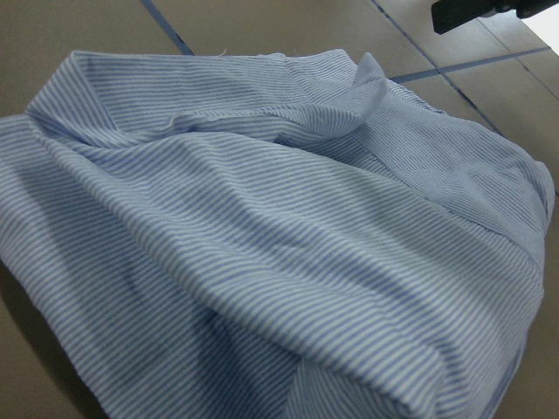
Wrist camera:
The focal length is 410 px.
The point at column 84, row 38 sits 10.8in from the camera.
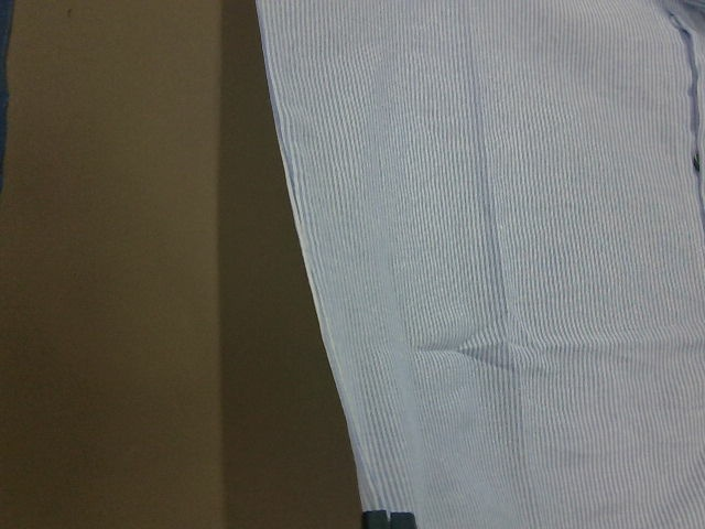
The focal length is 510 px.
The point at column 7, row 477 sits 8.8in from the camera.
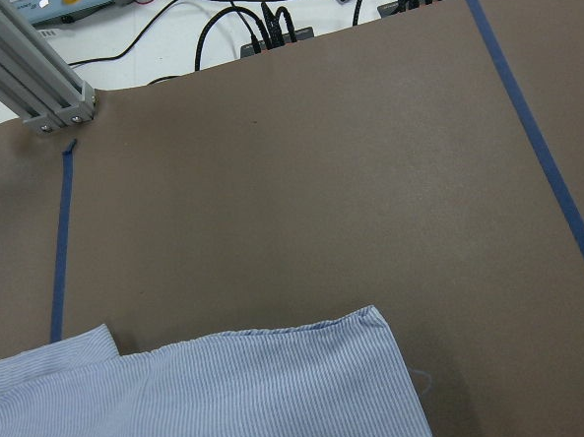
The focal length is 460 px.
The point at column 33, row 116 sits 17.0in from the camera.
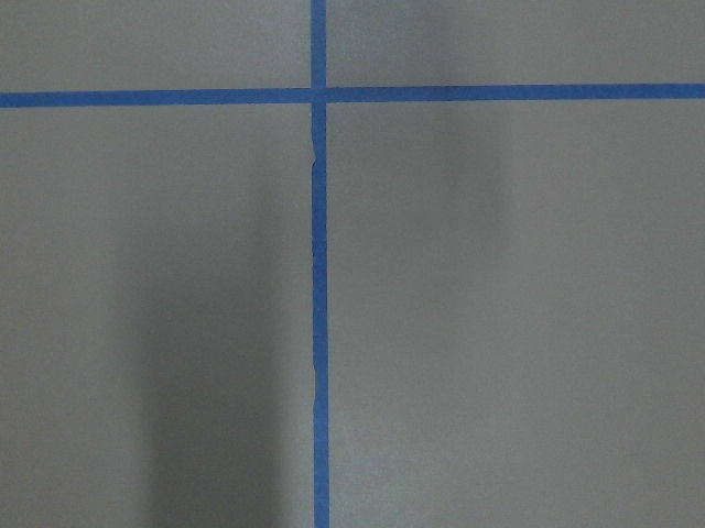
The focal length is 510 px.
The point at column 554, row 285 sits 13.3in from the camera.
